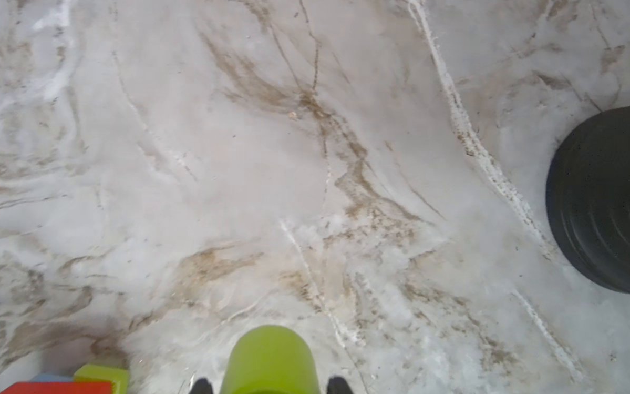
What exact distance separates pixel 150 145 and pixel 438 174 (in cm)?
19.5

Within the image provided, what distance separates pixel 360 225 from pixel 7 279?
239 millimetres

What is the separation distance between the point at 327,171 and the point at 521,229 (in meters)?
0.134

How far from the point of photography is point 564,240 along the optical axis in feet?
0.827

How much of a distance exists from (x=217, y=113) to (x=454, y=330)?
0.208m

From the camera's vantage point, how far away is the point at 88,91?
223 millimetres

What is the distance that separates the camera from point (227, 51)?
23.6cm

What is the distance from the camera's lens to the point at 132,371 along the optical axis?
0.220 m

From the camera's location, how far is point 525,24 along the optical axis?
0.262 m

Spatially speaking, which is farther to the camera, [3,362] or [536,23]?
[536,23]

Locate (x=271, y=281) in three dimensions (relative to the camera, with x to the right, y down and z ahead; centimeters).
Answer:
(-3.0, 5.2, 23.4)

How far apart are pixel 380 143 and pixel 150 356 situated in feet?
0.667

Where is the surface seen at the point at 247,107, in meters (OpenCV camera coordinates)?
(-0.047, -0.057, 0.236)

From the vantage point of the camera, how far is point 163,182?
227 mm

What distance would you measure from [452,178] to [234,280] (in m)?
0.160

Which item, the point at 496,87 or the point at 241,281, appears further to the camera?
the point at 496,87

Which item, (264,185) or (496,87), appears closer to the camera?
(264,185)

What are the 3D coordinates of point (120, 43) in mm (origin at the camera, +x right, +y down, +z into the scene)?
(-135, -99, 227)

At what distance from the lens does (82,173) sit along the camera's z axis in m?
0.221

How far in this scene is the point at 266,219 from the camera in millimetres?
235

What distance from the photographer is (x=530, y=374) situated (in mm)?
253
